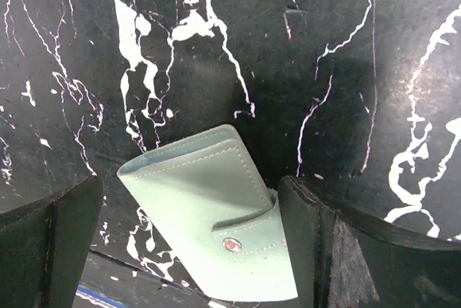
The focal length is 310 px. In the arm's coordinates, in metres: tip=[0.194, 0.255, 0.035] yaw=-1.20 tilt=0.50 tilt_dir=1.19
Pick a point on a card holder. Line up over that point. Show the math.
Card holder: pixel (199, 186)
Where the gripper would land: (191, 179)
Error right in the image: about 0.003 m
Error up in the image: about -0.003 m
Image right, in the arm's axes = (cos(yaw), sin(yaw)) = (cos(-1.20), sin(-1.20)) = (0.362, -0.932)
Image up, in the arm's axes = (-sin(yaw), cos(yaw)) = (0.932, 0.362)
Move = error right * image right + error up * image up = 0.003 * (0.362, -0.932) + (-0.003) * (0.932, 0.362) = (-0.002, -0.004) m
New position = tip + move = (0.194, 0.255) + (-0.002, -0.004) = (0.192, 0.251) m
Length of the move = sqrt((-0.002)^2 + (-0.004)^2) = 0.004 m
Lined up before moving (within 0.02 m)? 0.004 < 0.02, so yes
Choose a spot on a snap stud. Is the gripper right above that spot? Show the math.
Snap stud: pixel (232, 244)
Where the gripper would land: (191, 179)
Error right in the image: about 0.023 m
Error up in the image: about -0.036 m
Image right, in the arm's axes = (cos(yaw), sin(yaw)) = (cos(-1.20), sin(-1.20)) = (0.362, -0.932)
Image up, in the arm's axes = (-sin(yaw), cos(yaw)) = (0.932, 0.362)
Move = error right * image right + error up * image up = 0.023 * (0.362, -0.932) + (-0.036) * (0.932, 0.362) = (-0.025, -0.034) m
New position = tip + move = (0.194, 0.255) + (-0.025, -0.034) = (0.169, 0.221) m
Length of the move = sqrt((-0.025)^2 + (-0.034)^2) = 0.042 m
Lined up (within 0.02 m)? 0.042 >= 0.02, so no
